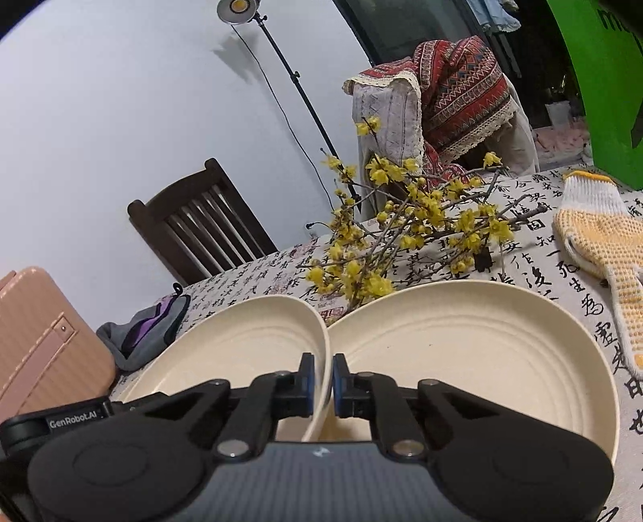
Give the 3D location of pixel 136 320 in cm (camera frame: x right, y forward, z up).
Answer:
(-33.6, 46.3, -5.4)

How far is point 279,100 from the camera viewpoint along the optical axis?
1351 mm

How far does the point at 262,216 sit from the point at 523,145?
3.341 ft

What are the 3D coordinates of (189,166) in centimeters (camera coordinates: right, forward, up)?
(-44.3, 86.8, 41.4)

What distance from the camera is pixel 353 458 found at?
0.053 metres

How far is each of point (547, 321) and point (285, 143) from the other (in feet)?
5.392

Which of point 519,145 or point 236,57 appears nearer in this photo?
point 519,145

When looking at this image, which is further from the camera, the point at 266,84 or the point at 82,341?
the point at 266,84

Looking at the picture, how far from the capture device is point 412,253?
0.303 metres

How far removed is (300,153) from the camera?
164.9 centimetres

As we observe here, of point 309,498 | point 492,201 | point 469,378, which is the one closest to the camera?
point 309,498

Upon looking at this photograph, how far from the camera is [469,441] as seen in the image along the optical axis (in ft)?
0.175

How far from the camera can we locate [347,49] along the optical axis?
47.90 inches

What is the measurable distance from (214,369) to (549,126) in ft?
12.429

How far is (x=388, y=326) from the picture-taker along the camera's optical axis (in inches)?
8.32

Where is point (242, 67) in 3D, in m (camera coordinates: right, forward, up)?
(-0.437, 1.266, 1.227)

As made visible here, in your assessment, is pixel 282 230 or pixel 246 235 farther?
pixel 282 230

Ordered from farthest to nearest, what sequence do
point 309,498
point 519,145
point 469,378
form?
point 519,145, point 469,378, point 309,498

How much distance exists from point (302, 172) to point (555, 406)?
1.686 m

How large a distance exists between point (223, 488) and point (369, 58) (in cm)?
181.7

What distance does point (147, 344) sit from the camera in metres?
0.410

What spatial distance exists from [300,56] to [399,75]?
98.1cm

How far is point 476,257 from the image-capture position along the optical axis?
247mm
